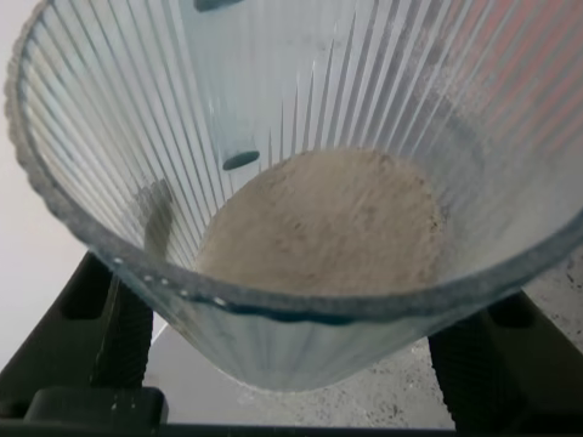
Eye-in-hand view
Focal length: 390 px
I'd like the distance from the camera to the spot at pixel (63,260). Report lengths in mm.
449mm
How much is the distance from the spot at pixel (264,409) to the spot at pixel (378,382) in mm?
206mm
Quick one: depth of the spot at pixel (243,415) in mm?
508mm
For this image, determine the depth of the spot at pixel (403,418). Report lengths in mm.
292mm
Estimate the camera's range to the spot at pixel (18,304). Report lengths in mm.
459mm
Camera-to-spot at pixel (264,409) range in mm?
463mm
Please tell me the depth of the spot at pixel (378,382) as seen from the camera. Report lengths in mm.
312mm
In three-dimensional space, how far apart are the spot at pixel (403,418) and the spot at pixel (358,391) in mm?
46mm
